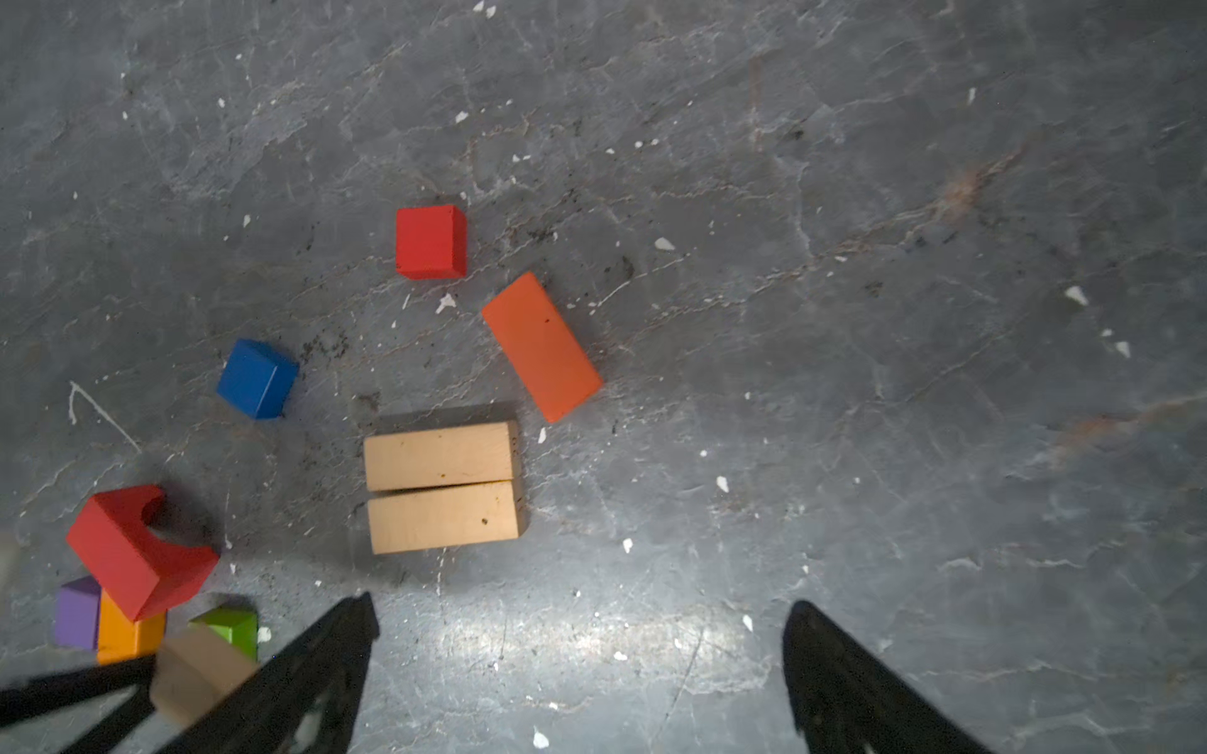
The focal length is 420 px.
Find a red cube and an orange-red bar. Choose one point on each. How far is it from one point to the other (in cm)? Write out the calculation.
Red cube: pixel (431, 240), depth ≈ 20.2 cm
Orange-red bar: pixel (542, 346), depth ≈ 19.0 cm
Difference in the image plane ≈ 7.2 cm
Depth difference = 20.2 - 19.0 = 1.2 cm
Distance = sqrt(difference in the image plane^2 + depth difference^2) = sqrt(7.2^2 + 1.2^2) = 7.3 cm
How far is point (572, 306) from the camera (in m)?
0.203
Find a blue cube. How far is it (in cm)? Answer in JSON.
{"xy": [256, 379], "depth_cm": 21.9}
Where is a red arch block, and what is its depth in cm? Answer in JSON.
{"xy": [137, 555], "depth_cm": 21.3}
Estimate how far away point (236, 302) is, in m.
0.241
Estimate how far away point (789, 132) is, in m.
0.187
